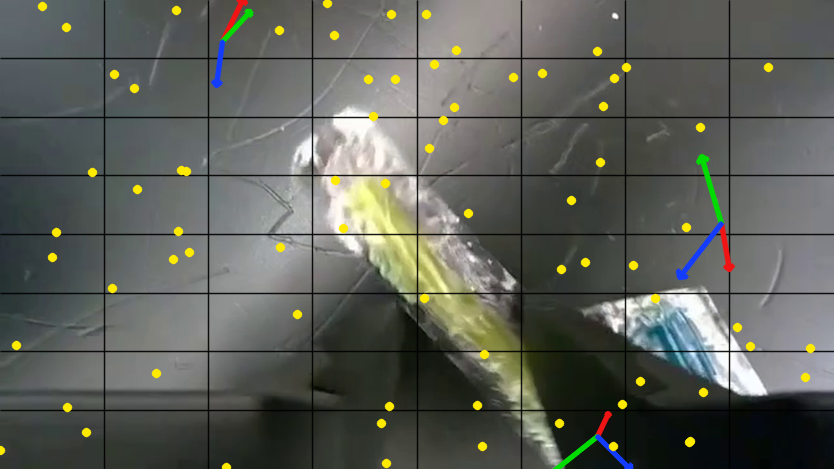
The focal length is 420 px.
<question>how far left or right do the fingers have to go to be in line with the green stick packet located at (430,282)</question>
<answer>Left 0.8 cm</answer>
